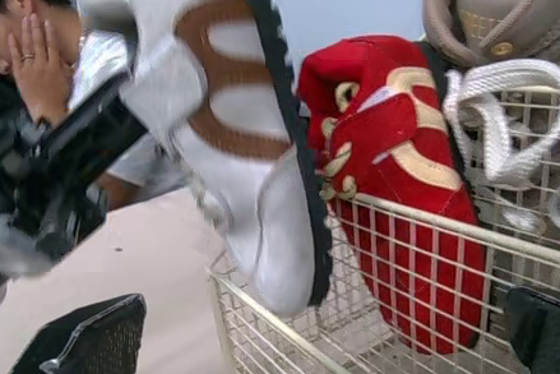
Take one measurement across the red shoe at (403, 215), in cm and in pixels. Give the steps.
Real size ≈ 15.4 cm
Opposite edges: (350, 39), (445, 352)
Size in the image = √((445 - 350)² + (352 - 39)²) = 327 px
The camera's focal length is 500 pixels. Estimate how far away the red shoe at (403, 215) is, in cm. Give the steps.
Distance = focal length · real size / size in the image = 500 · 15.4 / 327 = 23.5 cm
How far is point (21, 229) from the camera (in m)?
0.199
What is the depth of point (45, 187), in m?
0.204
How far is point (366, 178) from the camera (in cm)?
22.6
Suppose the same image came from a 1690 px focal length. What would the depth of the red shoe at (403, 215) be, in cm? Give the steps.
Distance = focal length · real size / size in the image = 1690 · 15.4 / 327 = 79.6 cm
